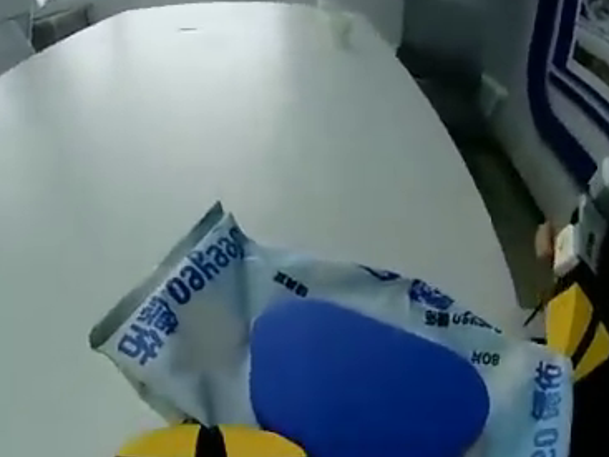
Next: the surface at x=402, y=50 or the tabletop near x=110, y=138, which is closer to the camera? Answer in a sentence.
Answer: Depth-wise, of the surface at x=402, y=50 and the tabletop near x=110, y=138, the nearer is the tabletop near x=110, y=138.
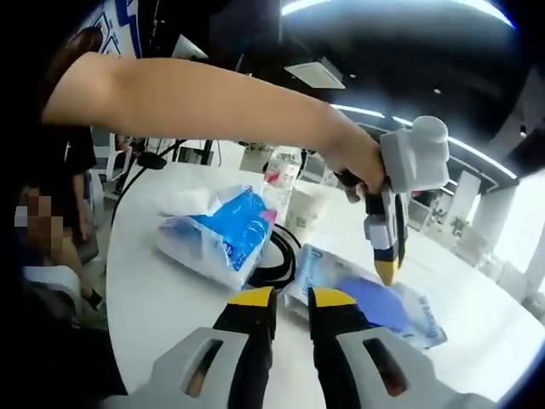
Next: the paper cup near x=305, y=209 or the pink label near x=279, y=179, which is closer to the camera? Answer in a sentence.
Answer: Depth-wise, of the paper cup near x=305, y=209 and the pink label near x=279, y=179, the nearer is the paper cup.
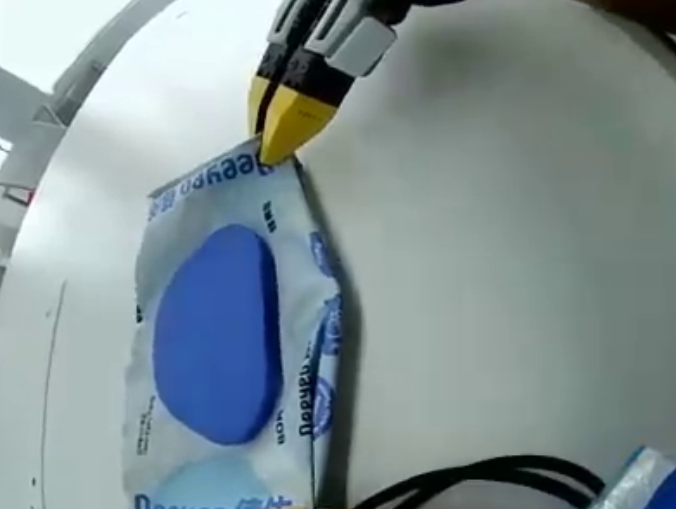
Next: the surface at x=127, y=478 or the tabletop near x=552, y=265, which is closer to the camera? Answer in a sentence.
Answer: Depth-wise, of the surface at x=127, y=478 and the tabletop near x=552, y=265, the nearer is the tabletop near x=552, y=265.
